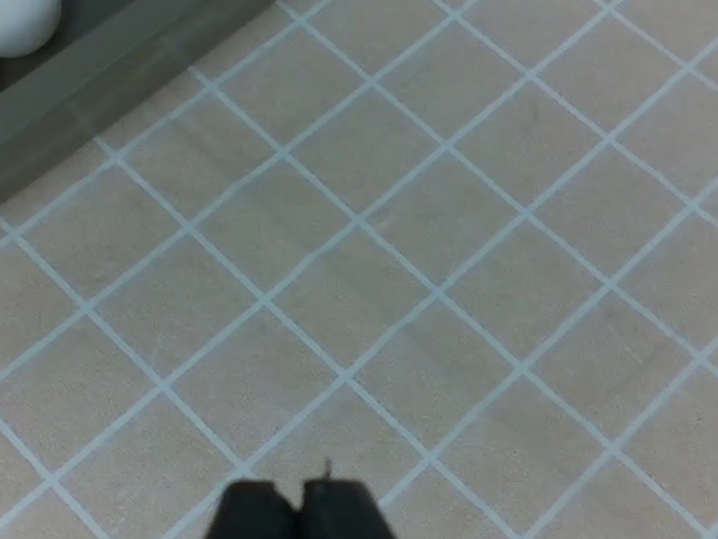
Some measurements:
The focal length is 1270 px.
- real distance the surface at (x=169, y=40) to the surface at (x=631, y=361): 19.2 cm
- viewer distance to the surface at (x=673, y=433): 43.7 cm
- the surface at (x=177, y=236) camera depth: 44.8 cm
- the surface at (x=59, y=378) camera depth: 41.7 cm
